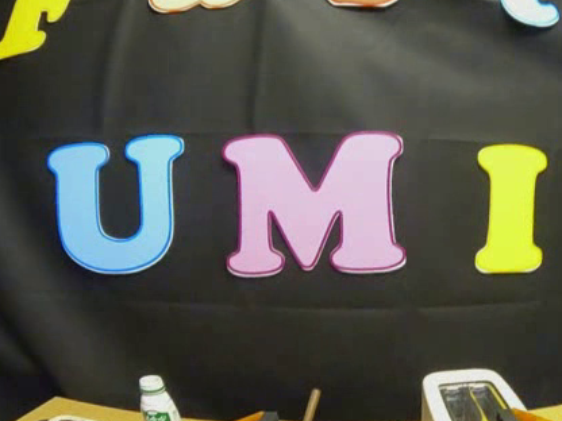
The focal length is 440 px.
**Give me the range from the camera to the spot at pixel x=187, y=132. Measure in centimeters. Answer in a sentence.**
The distance between the lens and the spot at pixel x=187, y=132 is 93.9 cm.

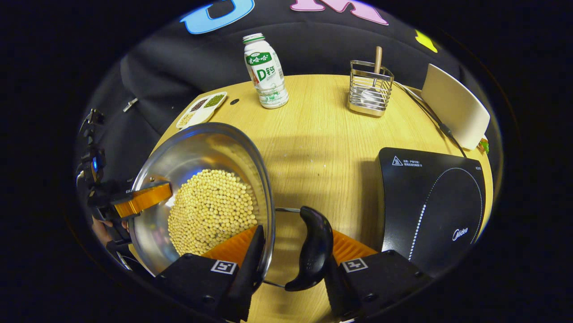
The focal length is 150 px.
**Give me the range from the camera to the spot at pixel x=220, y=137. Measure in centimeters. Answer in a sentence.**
The distance between the lens and the spot at pixel x=220, y=137 is 17.0 cm.

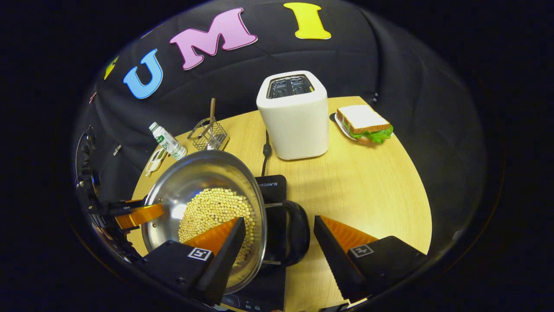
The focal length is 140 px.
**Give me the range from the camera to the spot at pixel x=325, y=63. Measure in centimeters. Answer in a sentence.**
The distance between the lens and the spot at pixel x=325, y=63 is 47.8 cm.

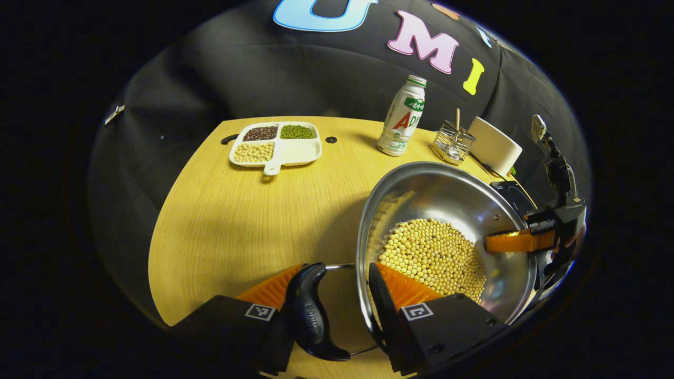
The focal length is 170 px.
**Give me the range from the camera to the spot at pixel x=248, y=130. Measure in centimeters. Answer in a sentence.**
The distance between the lens and the spot at pixel x=248, y=130 is 30.4 cm.

